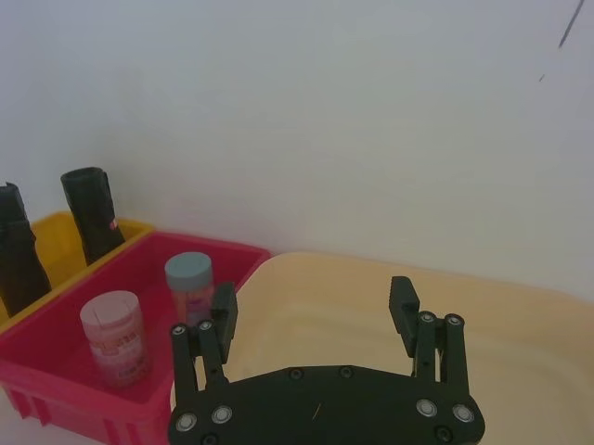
The range from the camera to point [153, 32] is 15.7 in.
The actual distance between point [341, 122] and point [153, 32] is close to 9.2 in.
Point [157, 285] appears at a camera distance of 19.1 in.
Comparing point [341, 122] with point [271, 180], the nearer to the camera is point [341, 122].
Of point [79, 389] and point [192, 28], nearest the camera position is point [79, 389].
The actual distance between point [157, 285] and point [79, 389] is close to 8.8 in.
In camera coordinates, point [433, 414] has a depth of 4.0 in.
